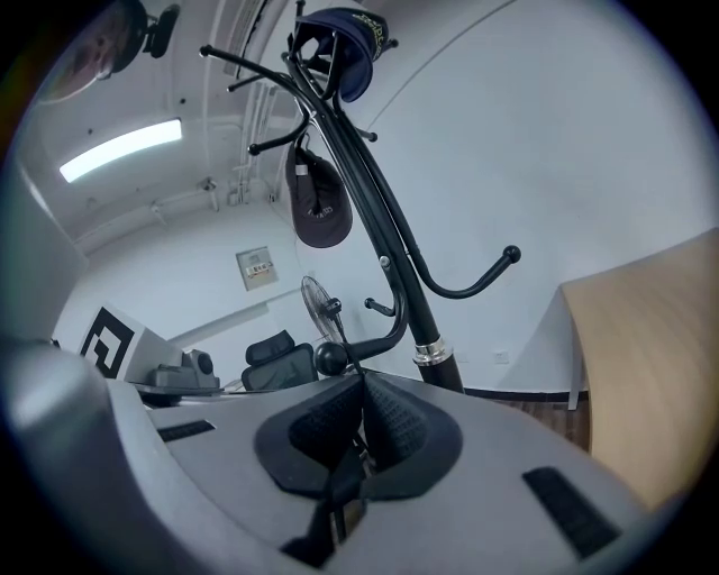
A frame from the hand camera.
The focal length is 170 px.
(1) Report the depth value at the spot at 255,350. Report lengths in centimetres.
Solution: Maybe 104.9 centimetres.
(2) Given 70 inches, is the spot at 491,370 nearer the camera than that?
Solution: Yep.
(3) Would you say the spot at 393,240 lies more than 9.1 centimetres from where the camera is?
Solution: Yep.
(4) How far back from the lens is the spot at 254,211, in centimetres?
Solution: 226.1 centimetres or so.
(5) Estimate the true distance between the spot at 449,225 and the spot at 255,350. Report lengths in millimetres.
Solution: Roughly 1495 millimetres in a straight line.
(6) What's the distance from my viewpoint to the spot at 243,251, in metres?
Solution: Depth: 2.104 metres.
